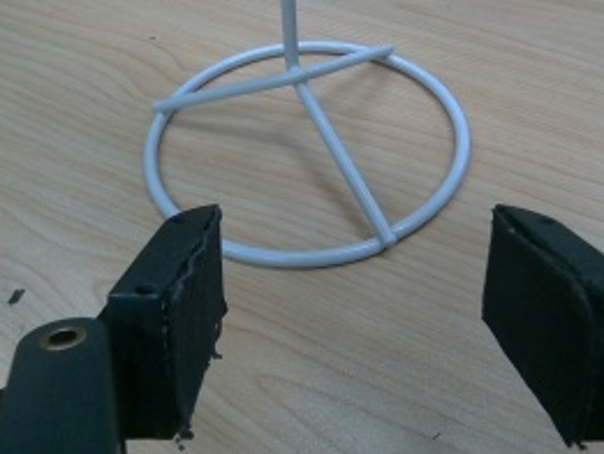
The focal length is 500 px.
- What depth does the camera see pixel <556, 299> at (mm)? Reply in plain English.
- The depth of pixel <556, 299> is 78 mm.
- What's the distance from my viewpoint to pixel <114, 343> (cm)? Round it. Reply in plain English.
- Along the camera's viewing axis, pixel <114, 343> is 7 cm out.
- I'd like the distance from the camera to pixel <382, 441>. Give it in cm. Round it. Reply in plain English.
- From where the picture was taken, pixel <382, 441> is about 14 cm away.
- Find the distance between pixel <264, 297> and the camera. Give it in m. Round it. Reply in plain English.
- Pixel <264, 297> sits 0.17 m from the camera.
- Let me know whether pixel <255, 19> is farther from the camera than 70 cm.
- No.
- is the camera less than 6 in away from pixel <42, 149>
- No.
